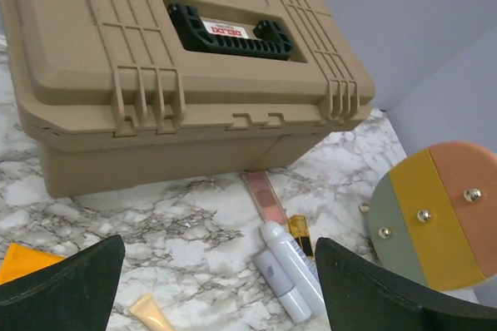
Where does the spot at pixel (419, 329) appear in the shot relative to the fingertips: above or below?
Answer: Below.
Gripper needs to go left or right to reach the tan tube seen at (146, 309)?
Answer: left
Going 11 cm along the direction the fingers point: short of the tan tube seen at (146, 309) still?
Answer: No.
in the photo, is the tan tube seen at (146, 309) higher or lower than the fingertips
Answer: Lower.
